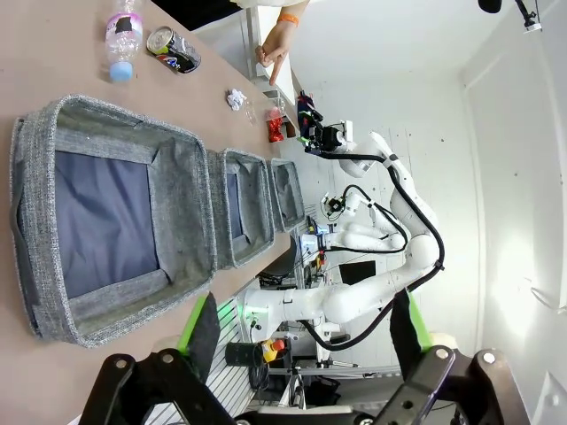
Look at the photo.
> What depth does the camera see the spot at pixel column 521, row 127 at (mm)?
Approx. 2156mm.
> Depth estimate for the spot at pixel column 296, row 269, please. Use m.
Approx. 2.082m.
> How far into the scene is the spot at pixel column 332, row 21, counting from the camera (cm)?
Approx. 249.8cm.
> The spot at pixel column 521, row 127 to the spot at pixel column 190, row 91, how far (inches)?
Approx. 107.9in.
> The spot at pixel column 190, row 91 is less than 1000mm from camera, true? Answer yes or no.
Yes.
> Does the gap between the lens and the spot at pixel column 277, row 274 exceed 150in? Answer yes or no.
No.
